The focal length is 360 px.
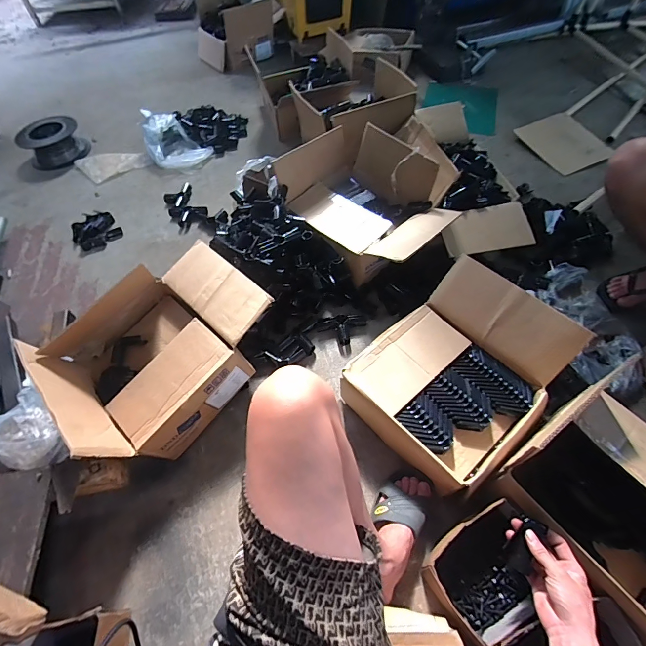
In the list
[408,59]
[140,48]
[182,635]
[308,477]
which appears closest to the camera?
[308,477]

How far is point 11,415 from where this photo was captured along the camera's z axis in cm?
79.7

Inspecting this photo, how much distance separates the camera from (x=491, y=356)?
0.789 m

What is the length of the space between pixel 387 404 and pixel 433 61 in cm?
164.4

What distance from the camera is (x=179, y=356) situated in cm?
77.7

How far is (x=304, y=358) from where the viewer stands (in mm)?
933

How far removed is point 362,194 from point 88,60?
2029 mm

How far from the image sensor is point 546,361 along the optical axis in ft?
2.340

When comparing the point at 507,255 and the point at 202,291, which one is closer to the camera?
the point at 202,291

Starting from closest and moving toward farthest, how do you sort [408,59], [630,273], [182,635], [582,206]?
1. [182,635]
2. [630,273]
3. [582,206]
4. [408,59]

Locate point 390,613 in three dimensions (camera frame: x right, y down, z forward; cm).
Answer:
(10.7, 46.0, 56.4)

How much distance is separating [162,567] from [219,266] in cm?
63.1

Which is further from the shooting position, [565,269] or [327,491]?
[565,269]

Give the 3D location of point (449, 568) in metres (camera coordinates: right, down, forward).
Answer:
(0.234, 0.456, 0.660)

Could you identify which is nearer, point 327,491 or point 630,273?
point 327,491

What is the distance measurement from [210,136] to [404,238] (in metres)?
1.008

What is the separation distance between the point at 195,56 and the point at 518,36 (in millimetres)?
1695

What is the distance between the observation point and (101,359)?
2.845 feet

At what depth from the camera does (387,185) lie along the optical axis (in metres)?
1.078

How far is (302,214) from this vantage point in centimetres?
106.0

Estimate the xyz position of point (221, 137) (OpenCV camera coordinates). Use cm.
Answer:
(-42.0, -76.7, 147.1)

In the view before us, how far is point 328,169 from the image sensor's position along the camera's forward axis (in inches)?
42.42

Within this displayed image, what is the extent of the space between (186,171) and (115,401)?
1.001 m
